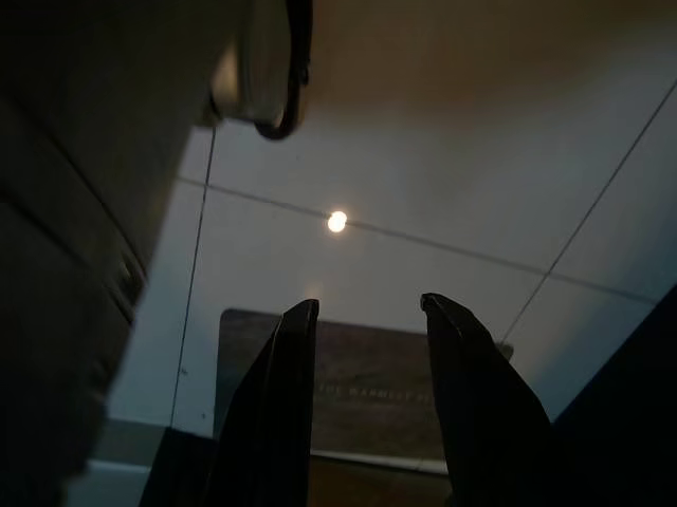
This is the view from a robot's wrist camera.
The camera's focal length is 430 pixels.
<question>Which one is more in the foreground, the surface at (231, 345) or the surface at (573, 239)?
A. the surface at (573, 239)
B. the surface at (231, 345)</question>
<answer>A</answer>
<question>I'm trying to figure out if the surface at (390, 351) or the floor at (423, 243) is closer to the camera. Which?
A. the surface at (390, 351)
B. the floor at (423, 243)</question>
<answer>B</answer>
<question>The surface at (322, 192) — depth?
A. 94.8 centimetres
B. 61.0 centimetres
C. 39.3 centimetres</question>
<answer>B</answer>
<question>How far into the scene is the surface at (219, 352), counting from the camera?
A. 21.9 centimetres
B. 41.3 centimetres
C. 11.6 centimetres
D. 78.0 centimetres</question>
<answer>D</answer>
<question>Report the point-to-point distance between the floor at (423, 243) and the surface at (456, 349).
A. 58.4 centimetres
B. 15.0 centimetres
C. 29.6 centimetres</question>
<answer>A</answer>
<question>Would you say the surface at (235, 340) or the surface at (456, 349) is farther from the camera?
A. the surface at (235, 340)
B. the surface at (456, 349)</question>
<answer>A</answer>
